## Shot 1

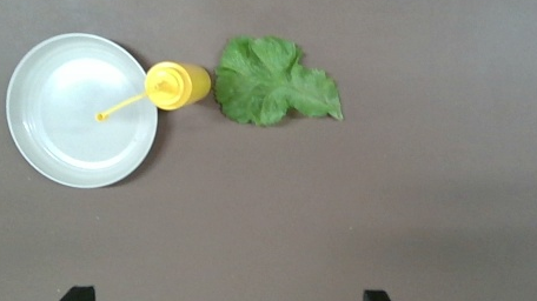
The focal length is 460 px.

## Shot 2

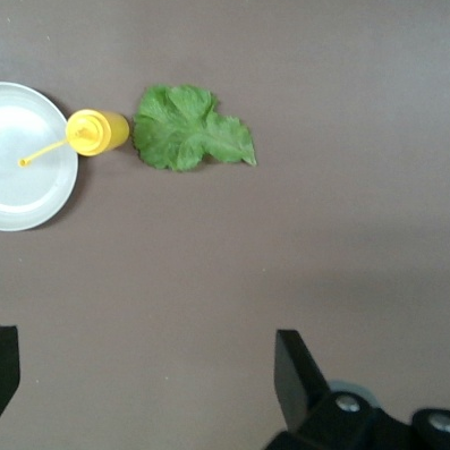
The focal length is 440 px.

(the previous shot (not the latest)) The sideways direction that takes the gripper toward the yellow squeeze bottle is left.
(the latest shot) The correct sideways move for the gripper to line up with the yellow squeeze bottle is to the left.
